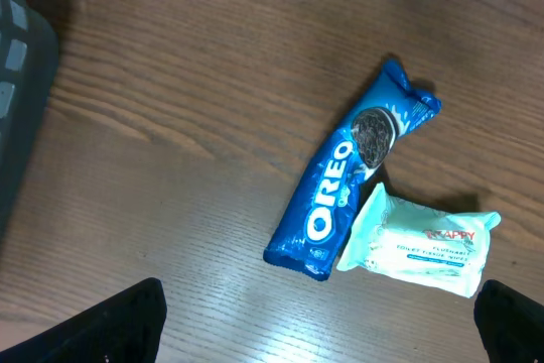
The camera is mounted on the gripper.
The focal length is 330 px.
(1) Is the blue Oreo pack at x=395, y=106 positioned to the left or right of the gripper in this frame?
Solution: To grasp the blue Oreo pack at x=395, y=106, the jaws have to slide right.
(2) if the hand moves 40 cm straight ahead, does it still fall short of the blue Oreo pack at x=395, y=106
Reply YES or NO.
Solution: NO
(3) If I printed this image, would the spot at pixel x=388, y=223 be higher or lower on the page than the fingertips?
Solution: The spot at pixel x=388, y=223 is higher in the image.
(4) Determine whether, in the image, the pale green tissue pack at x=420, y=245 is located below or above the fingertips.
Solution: In the image, the pale green tissue pack at x=420, y=245 is above the fingertips.
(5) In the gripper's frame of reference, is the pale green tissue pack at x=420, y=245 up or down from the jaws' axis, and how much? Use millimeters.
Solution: The TCP, moving up or down in the tool frame to center on the pale green tissue pack at x=420, y=245, needs to go 89 mm down.
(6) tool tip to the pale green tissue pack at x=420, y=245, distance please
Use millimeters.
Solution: Right now, the pale green tissue pack at x=420, y=245 is 187 mm from the gripper tips.
